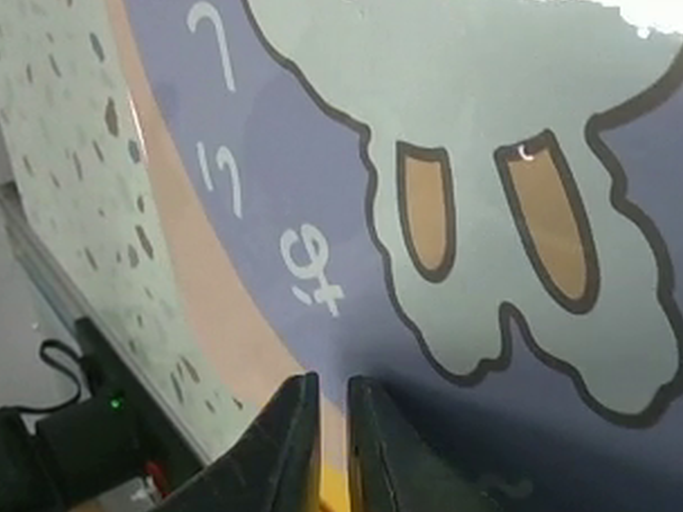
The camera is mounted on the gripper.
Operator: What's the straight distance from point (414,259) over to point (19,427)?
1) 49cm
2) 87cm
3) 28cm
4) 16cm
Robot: 1
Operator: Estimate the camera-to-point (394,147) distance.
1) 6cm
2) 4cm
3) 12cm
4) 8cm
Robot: 3
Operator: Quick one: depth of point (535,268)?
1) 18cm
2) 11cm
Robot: 2
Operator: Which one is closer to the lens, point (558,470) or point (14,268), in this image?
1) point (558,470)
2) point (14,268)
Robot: 1
